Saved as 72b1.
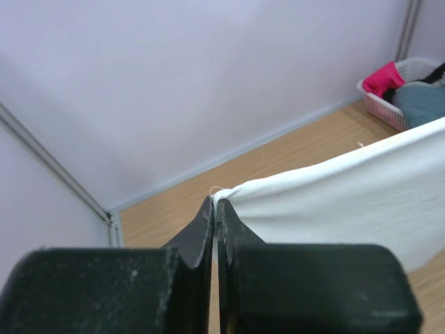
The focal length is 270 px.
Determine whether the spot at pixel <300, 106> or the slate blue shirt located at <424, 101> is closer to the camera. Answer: the slate blue shirt located at <424, 101>
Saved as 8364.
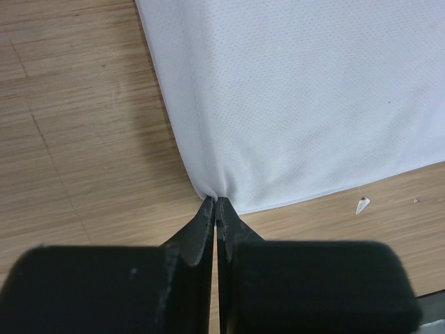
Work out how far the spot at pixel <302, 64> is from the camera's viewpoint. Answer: 4.4 inches
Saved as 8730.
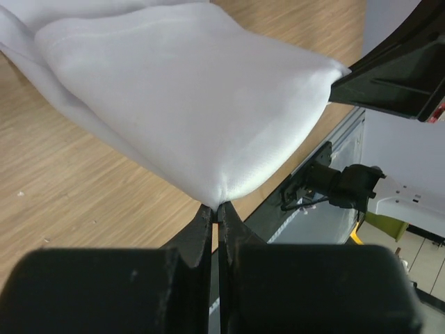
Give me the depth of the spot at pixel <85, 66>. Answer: 7.1 inches
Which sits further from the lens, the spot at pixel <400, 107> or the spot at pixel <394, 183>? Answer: the spot at pixel <394, 183>
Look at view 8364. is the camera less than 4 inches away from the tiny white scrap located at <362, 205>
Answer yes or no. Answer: no
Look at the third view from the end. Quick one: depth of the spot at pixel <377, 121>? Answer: 36.1 inches
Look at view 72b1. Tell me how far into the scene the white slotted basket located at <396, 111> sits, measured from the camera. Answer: 30.9 inches
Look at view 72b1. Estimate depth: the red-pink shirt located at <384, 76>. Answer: 34.3 inches
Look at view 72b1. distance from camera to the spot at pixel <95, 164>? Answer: 32.0 inches
